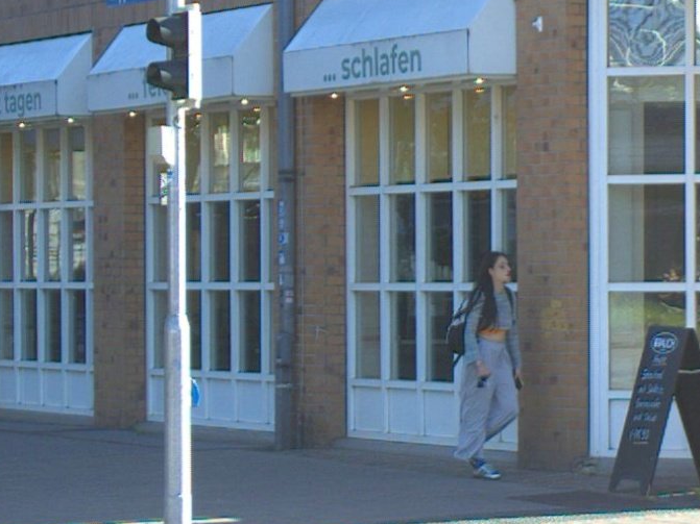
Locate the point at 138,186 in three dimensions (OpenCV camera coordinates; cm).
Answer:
(-199, -71, 3368)

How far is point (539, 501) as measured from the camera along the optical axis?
24617mm

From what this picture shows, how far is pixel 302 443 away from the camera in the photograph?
30700 millimetres

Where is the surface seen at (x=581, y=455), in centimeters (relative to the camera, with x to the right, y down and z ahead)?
(173, 144, 2670)

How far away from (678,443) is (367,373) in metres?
5.62

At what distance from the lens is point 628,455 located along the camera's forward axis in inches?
1040

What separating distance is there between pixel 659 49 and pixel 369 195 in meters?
4.12

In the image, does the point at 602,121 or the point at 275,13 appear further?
the point at 275,13

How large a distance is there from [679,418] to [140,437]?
28.2 feet

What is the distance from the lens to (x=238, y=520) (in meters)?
24.0

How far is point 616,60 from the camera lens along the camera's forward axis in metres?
26.5

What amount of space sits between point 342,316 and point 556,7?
405 cm

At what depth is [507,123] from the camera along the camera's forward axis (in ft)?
92.6

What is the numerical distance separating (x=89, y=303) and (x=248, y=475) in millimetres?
14415

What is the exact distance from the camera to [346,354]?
29825 millimetres

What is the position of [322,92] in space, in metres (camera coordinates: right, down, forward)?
(-0.22, -1.39, 29.56)

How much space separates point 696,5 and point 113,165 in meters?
9.98

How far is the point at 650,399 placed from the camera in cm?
2643

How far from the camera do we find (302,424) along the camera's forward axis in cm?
3105
